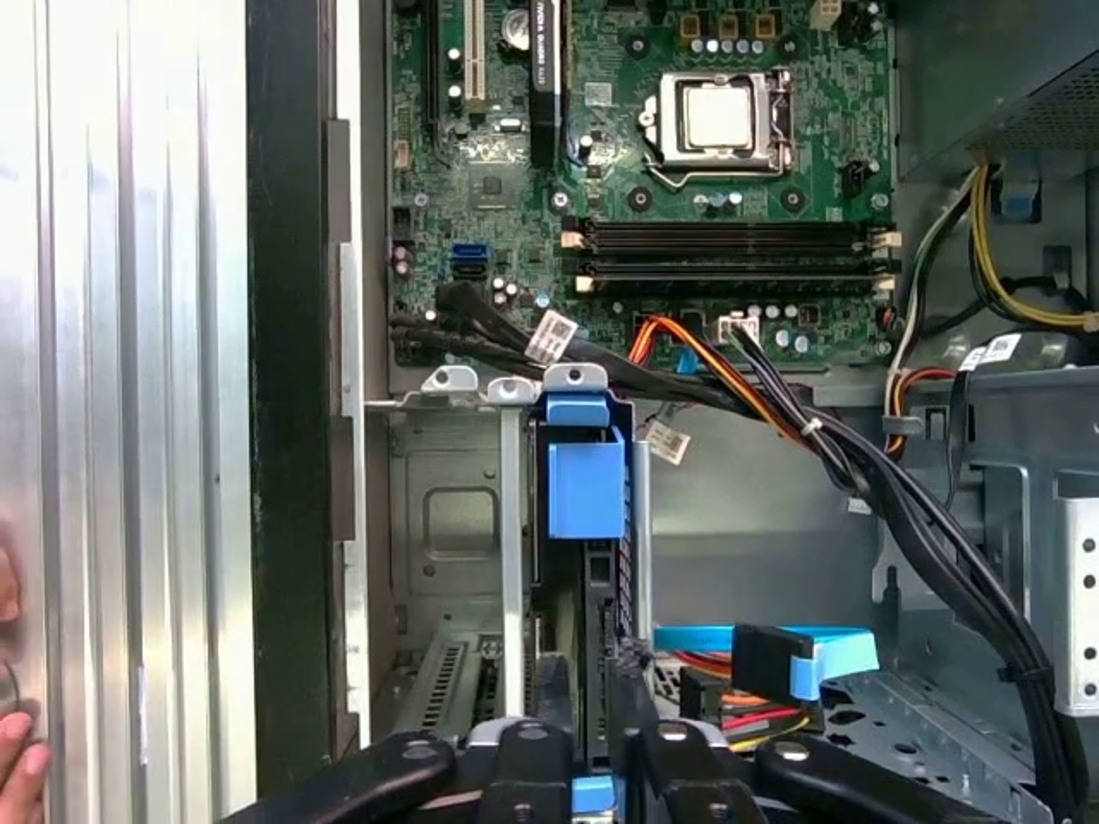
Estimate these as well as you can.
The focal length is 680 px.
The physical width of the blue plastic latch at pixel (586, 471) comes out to 2.1 cm.
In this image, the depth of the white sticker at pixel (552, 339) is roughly 25.5 cm.
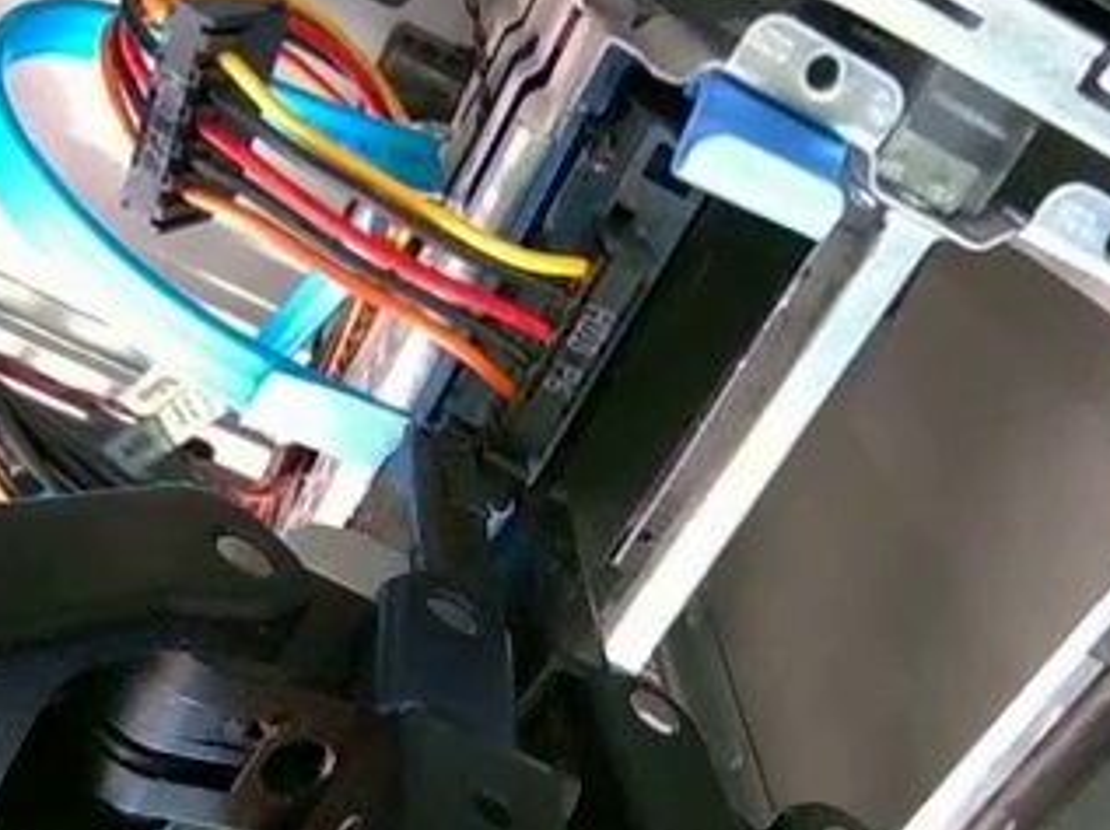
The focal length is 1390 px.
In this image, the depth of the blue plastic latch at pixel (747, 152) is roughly 13.2 cm.
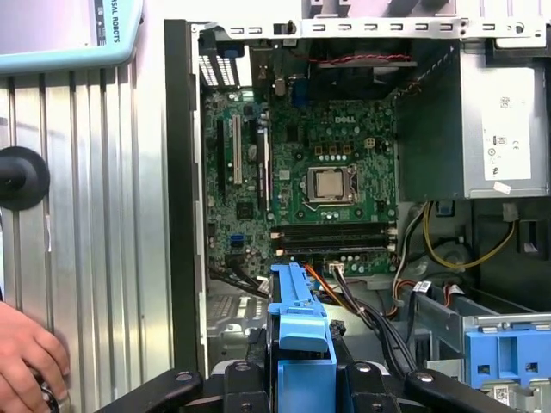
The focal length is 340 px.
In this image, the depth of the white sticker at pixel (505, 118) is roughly 30.2 cm.
